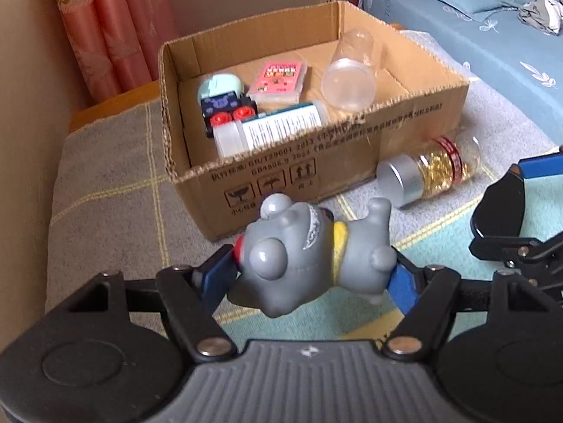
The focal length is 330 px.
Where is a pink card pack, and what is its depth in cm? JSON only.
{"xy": [278, 79], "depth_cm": 34.8}
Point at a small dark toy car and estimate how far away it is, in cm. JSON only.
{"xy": [226, 108], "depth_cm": 28.5}
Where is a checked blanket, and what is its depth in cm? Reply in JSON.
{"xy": [109, 195], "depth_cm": 27.8}
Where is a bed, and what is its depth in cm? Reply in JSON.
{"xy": [487, 25], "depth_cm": 81.3}
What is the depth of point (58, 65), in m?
0.397
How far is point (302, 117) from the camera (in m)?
0.231
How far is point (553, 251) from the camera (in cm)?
13.5
